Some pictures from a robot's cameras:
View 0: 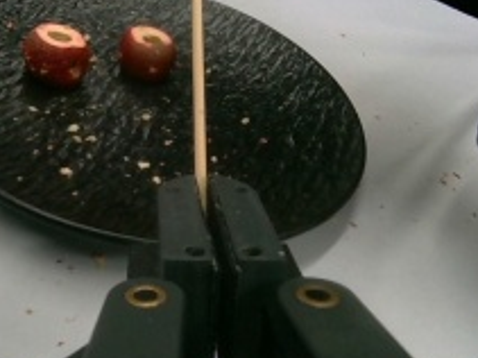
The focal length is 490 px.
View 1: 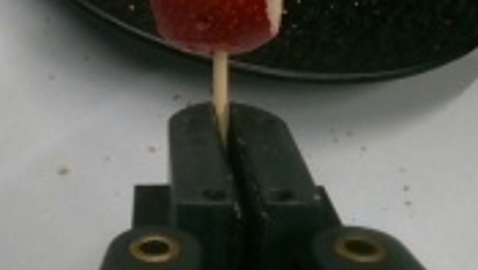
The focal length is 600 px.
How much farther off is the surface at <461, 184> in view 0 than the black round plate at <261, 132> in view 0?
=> around 0.042 m
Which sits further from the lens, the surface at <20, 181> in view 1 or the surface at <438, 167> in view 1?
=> the surface at <438, 167> in view 1
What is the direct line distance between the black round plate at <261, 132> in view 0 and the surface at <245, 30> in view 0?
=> around 0.089 m
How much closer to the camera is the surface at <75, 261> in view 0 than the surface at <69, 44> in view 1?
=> 0.027 m
